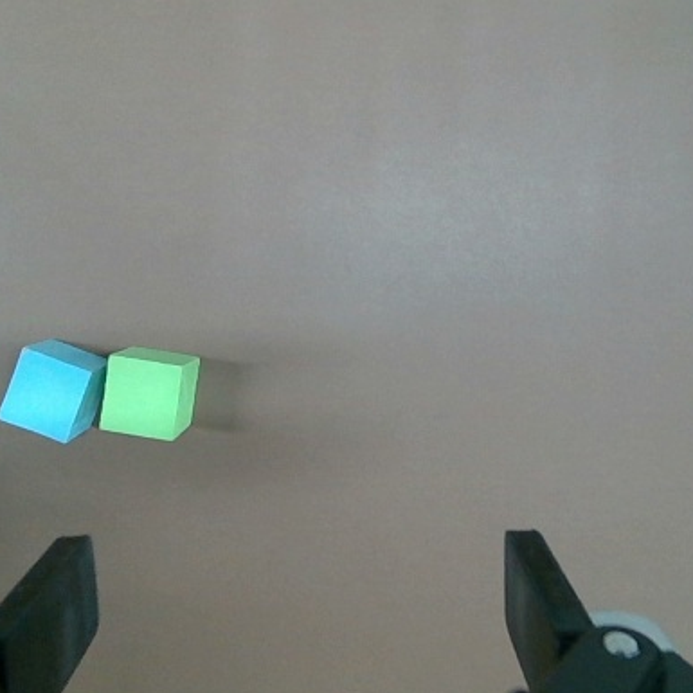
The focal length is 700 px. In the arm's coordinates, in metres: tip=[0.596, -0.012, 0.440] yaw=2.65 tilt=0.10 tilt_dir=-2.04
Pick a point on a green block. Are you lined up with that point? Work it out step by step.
Green block: pixel (150, 384)
Spot straight below the gripper: (332, 349)
Offset right in the image ≈ -0.142 m
Offset up in the image ≈ -0.019 m
Image right, in the arm's axes = (cos(yaw), sin(yaw)) = (cos(2.65), sin(2.65)) = (-0.882, 0.472)
Image up, in the arm's axes = (-sin(yaw), cos(yaw)) = (-0.472, -0.882)
Move = offset right * image right + offset up * image up = -0.142 * (-0.882, 0.472) + (-0.019) * (-0.472, -0.882) = (0.134, -0.050) m
Goal = tip + move = (0.596, -0.012) + (0.134, -0.050) = (0.730, -0.062) m
Length of the move = sqrt(0.134^2 + (-0.050)^2) = 0.143 m
Lined up (within 0.02 m)? 0.143 >= 0.02, so no
